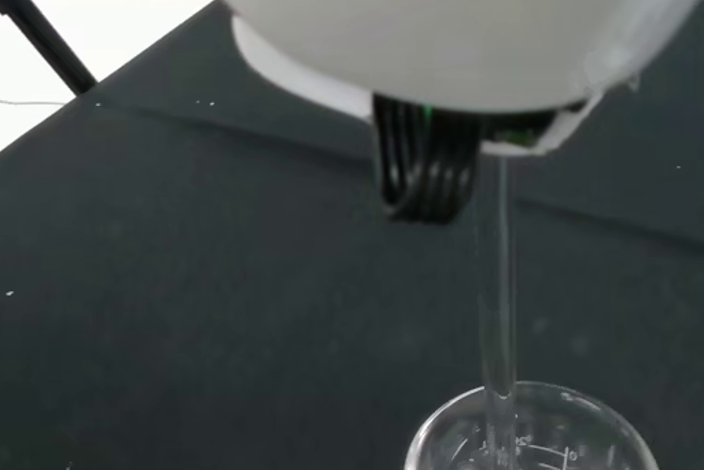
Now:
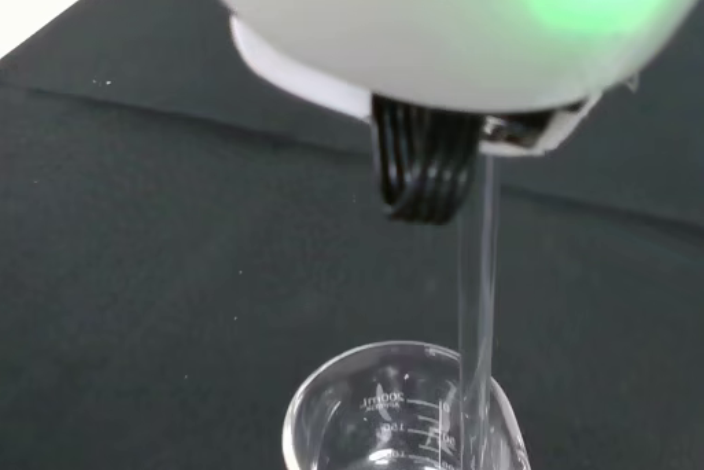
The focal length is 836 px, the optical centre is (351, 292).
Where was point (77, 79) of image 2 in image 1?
[179, 101]
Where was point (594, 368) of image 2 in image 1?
out of view
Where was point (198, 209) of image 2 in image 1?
[296, 234]
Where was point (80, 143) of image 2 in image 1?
[181, 164]
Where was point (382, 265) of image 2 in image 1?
[485, 299]
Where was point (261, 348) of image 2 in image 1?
[359, 379]
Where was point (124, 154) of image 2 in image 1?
[223, 176]
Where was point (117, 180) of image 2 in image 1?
[216, 202]
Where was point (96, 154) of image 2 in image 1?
[196, 175]
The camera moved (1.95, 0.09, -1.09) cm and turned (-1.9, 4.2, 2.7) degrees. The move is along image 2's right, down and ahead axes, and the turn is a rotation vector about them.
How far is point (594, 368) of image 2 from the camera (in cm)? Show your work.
Match in image 1: out of view, so can't triangulate
Estimated depth ~ 37.2 cm
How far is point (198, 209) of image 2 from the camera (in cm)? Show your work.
Match in image 1: (296, 234)
Lens distortion: small
Without the rotation = (296, 234) rotated by (1.9, -4.2, -2.7) degrees = (230, 210)
Disparity in x = 230 - 198 = 32 px
Pixels from centre = 230 - 351 = -121 px
Depth = (focal length * move right - pixels from centre * move ahead) / disparity = (836 * 1.95 - (-121) * (-1.09)) / 32 = (1630.2 - 131.89) / 32 = 1498.31 / 32 = 46.8 cm
